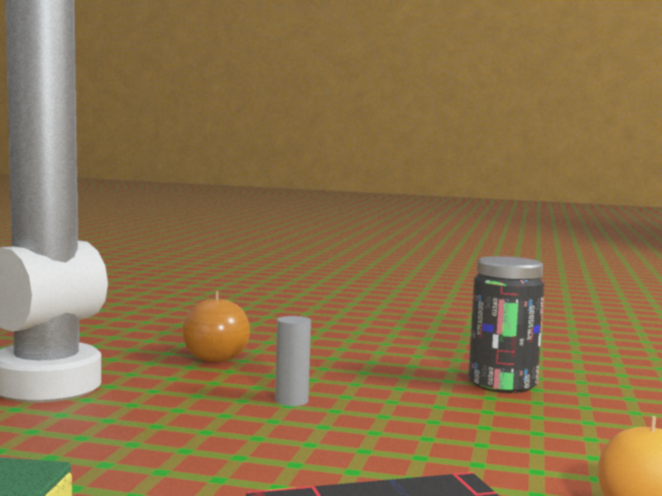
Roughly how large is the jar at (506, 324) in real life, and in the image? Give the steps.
Real size ≈ 13.6 cm
Edges: (502, 392), (510, 257)
Size in pixels = √((510 − 502)² + (392 − 257)²) = 135 px
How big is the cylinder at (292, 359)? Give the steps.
Real size ≈ 8.3 cm
Edges: (291, 405), (294, 317)
Size in pixels = √((294 − 291)² + (405 − 317)²) = 88 px
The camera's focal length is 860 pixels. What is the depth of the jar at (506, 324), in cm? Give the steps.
Depth = focal length × real size / size in pixels = 860 × 13.6 / 135 = 86.6 cm
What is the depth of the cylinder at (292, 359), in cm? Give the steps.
Depth = focal length × real size / size in pixels = 860 × 8.3 / 88 = 81.1 cm
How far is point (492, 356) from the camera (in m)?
0.870
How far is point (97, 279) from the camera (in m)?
0.830
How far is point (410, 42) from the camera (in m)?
3.691
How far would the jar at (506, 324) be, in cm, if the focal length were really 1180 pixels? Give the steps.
Depth = focal length × real size / size in pixels = 1180 × 13.6 / 135 = 118.9 cm
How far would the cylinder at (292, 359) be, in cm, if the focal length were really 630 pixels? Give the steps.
Depth = focal length × real size / size in pixels = 630 × 8.3 / 88 = 59.4 cm
